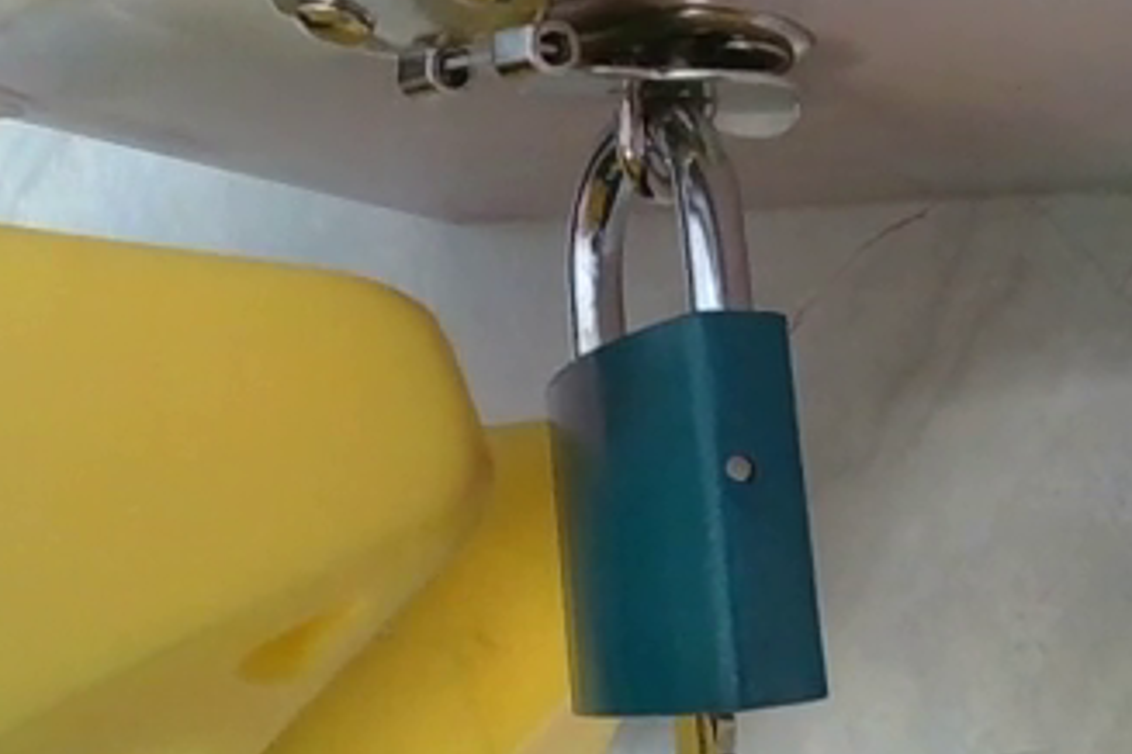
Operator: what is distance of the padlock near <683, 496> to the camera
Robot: 90 millimetres
